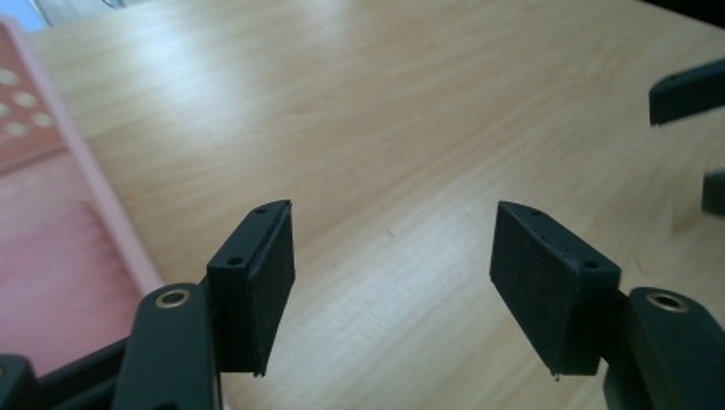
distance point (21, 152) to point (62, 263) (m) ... 0.100
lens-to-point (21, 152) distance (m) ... 0.245
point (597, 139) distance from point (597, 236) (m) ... 0.092
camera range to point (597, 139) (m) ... 0.270
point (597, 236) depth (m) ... 0.217
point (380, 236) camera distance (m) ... 0.216
